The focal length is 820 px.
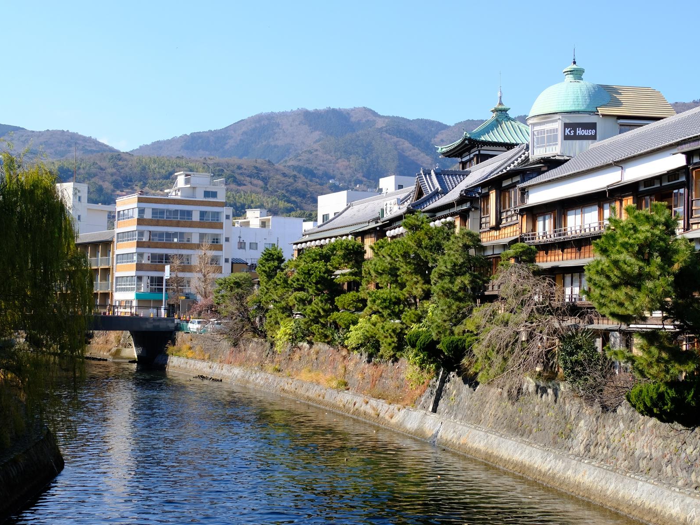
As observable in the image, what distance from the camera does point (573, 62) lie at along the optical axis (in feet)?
166

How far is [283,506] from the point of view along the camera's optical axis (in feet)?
94.7

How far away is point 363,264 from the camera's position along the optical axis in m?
56.0

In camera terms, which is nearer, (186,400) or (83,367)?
(83,367)

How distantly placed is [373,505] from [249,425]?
18.6 m

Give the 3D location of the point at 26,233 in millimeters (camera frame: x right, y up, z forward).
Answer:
(-10607, 954, 26956)

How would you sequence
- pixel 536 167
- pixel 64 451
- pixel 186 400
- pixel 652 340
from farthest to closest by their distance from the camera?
pixel 186 400, pixel 536 167, pixel 64 451, pixel 652 340

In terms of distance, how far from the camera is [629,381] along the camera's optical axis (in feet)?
96.7

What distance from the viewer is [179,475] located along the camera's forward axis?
33.5 meters

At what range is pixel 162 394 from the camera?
5970 cm

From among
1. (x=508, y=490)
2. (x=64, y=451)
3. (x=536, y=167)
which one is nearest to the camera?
(x=508, y=490)

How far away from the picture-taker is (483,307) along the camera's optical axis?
3833 cm

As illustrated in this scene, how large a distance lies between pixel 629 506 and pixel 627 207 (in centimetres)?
991

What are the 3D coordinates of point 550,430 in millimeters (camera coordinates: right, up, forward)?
(8262, -6928, 33689)

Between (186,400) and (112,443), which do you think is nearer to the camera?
(112,443)

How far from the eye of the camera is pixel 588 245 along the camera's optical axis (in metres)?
38.1

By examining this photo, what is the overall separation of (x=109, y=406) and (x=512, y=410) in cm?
2773

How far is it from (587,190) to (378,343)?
1833 centimetres

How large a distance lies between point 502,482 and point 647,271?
11.9 m

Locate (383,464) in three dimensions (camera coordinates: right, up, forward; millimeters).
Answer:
(1473, -8780, 35552)

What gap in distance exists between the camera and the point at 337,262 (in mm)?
58758

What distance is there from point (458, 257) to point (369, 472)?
1299cm

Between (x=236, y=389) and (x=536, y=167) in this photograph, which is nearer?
(x=536, y=167)
